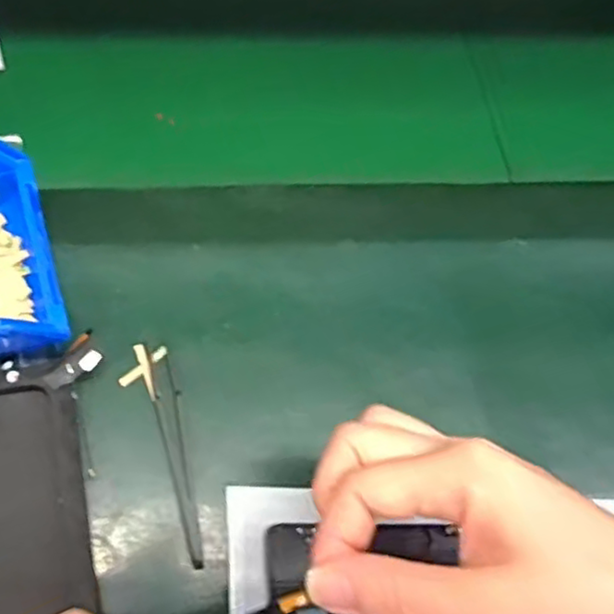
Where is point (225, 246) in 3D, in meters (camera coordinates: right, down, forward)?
(-0.050, -0.036, 0.383)

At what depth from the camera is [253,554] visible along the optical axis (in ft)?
1.06

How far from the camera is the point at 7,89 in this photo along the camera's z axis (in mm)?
397

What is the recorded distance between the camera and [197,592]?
312 mm

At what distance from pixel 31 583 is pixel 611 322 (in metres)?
0.34

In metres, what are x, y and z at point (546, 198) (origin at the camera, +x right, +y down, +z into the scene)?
(0.134, -0.067, 0.438)

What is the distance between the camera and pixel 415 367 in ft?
1.26

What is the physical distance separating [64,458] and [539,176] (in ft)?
1.14

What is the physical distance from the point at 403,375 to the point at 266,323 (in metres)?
0.08

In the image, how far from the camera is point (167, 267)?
370mm

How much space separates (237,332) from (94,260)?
3.55 inches

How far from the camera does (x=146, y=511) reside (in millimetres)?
319

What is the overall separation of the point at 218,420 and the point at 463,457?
0.472ft

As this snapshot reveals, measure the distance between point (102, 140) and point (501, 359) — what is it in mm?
268

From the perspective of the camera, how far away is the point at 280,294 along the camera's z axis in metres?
0.38

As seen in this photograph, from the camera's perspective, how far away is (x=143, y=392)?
0.34 m

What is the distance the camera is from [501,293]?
41.2 centimetres

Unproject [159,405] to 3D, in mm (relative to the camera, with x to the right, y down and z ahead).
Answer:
(-79, 51, 339)
